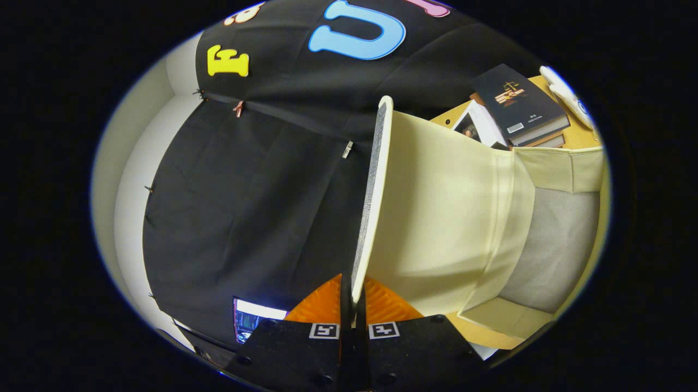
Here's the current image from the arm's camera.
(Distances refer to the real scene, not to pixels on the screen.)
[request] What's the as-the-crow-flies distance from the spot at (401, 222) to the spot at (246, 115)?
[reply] 102.4 cm
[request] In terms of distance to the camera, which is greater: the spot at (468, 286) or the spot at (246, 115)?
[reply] the spot at (246, 115)
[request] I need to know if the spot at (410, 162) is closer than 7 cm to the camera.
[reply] no
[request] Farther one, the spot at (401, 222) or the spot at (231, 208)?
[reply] the spot at (231, 208)
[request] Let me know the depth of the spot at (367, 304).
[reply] 9.3 cm
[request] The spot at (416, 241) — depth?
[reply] 15.2 cm
